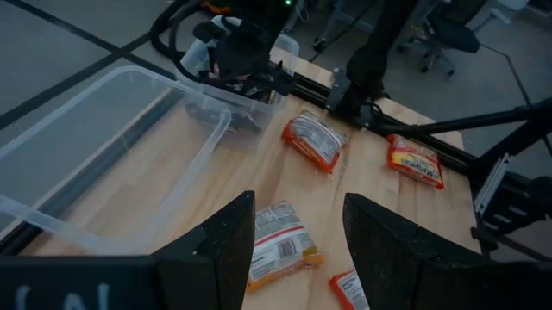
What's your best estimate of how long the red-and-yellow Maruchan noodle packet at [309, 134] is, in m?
0.132m

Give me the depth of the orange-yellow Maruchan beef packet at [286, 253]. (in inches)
16.4in

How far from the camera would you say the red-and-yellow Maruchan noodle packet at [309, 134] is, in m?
0.591m

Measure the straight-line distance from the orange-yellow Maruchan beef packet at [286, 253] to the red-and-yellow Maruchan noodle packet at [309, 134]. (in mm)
264mm

